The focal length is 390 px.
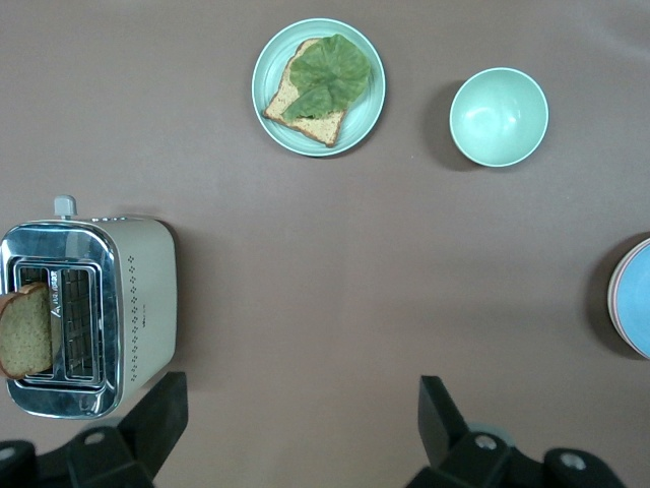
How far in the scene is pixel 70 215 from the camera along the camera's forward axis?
52.1 cm

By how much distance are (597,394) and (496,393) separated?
0.523ft

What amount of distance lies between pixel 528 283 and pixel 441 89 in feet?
1.082

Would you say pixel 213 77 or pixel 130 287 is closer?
pixel 130 287

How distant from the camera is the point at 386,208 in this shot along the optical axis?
0.621 m

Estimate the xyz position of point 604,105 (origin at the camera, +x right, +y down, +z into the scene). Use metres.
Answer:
(0.415, -0.215, 0.585)

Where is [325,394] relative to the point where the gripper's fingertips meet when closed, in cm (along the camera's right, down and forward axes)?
(0.6, 18.2, 49.2)

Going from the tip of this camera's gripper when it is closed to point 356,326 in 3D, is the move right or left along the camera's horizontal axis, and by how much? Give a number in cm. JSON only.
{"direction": "right", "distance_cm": 5.7}

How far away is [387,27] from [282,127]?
0.718 feet

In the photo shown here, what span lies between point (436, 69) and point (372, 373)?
48.9 cm

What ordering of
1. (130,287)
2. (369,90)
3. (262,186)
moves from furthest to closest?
1. (262,186)
2. (369,90)
3. (130,287)

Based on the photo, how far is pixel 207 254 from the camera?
25.43 inches

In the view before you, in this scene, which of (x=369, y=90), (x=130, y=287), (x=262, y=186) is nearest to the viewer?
(x=130, y=287)

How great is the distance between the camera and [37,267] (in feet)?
1.546

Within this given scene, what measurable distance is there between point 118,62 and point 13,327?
0.427 metres

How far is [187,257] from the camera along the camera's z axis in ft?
2.127

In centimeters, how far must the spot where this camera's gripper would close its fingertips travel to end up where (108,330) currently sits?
41.0

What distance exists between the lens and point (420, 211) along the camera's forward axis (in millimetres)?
618

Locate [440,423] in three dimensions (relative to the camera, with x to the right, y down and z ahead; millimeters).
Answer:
(34, 53, 119)

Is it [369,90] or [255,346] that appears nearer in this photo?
[369,90]

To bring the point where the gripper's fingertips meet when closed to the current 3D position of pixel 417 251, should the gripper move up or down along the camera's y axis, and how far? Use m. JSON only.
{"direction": "up", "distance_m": 0.057}

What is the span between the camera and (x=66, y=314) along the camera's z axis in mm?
488

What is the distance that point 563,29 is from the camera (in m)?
0.579

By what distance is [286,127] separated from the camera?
0.606 m

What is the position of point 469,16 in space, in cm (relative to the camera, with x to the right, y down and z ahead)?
(21.2, -34.7, 58.6)

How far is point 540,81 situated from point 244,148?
1.524ft
